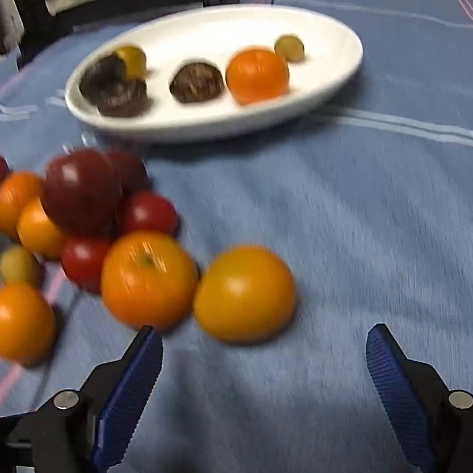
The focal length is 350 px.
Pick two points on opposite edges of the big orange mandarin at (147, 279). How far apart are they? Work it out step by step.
Real size ~ 4.1 cm
Edges: (136, 328), (159, 233)
Size in the image = sqrt((159 - 136)**2 + (328 - 233)**2) = 98 px
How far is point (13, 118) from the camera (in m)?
0.298
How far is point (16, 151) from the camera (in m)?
0.251
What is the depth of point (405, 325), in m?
0.139
